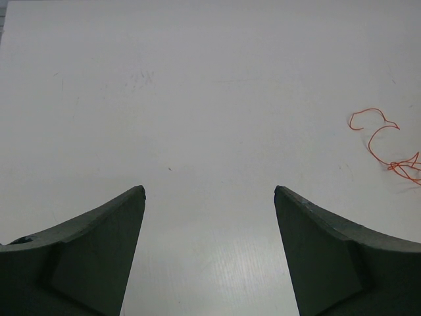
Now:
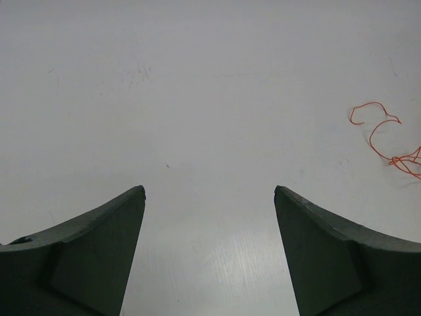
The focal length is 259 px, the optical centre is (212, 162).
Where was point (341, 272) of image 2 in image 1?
on the gripper
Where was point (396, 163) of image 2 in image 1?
[395, 168]
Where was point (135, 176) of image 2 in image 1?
[137, 178]
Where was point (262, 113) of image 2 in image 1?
[263, 118]
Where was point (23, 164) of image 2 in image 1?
[26, 166]
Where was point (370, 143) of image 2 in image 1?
[368, 148]
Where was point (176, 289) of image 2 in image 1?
[177, 291]
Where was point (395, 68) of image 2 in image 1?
[393, 76]
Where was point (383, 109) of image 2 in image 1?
[382, 115]
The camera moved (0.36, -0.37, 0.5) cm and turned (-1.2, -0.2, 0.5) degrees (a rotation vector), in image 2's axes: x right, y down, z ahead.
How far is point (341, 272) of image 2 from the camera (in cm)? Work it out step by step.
Match in image 1: it moves with the camera, so can't triangulate
Depth by eye ≈ 7.4 cm
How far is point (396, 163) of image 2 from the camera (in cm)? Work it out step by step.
Match in image 1: (395, 168)
Lens distortion: small
Corrected for the turn = (395, 168) rotated by (1.2, 0.2, -0.5) degrees = (396, 161)
Parallax in y = 161 − 163 = -2 px, too small to triangulate
Depth by eye ≈ 46.9 cm
